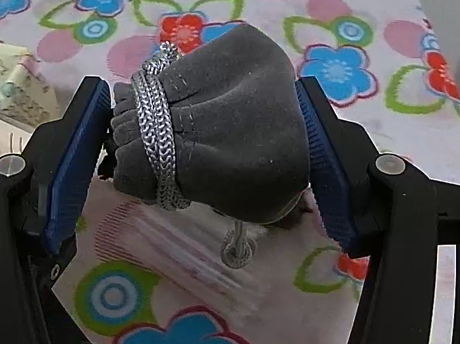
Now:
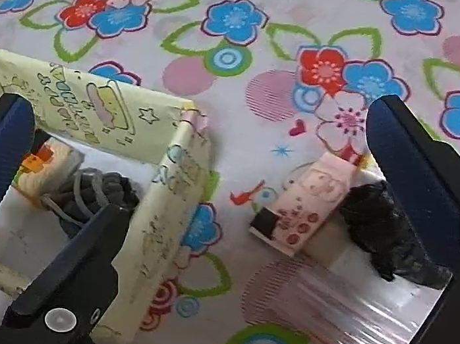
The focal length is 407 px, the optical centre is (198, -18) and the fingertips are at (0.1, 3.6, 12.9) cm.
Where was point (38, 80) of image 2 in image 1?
out of view
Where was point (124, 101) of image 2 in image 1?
out of view
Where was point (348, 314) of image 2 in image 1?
[192, 253]
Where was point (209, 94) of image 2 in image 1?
[75, 59]
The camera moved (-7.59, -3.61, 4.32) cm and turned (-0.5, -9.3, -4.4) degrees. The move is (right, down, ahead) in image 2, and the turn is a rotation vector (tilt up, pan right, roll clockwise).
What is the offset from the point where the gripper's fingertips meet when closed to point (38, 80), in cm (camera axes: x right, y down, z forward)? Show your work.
Match in image 1: out of view, so can't triangulate
Depth ≈ 28.1 cm
Right of the camera ≈ -11.9 cm
Down from the camera ≈ 7.3 cm
From the fingertips = (right, down, depth) - fingertips = (-11.9, 7.3, 28.1) - (0.1, 3.6, 12.9) = (-12.0, 3.7, 15.2) cm
Between the fingers? no
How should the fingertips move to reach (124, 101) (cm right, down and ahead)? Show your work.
Match in image 1: out of view, so can't triangulate
Depth ≈ 25.8 cm
Right of the camera ≈ -4.9 cm
Down from the camera ≈ 7.9 cm
From the fingertips = (right, down, depth) - fingertips = (-4.9, 7.9, 25.8) - (0.1, 3.6, 12.9) = (-5.0, 4.3, 12.9) cm
Between the fingers? no
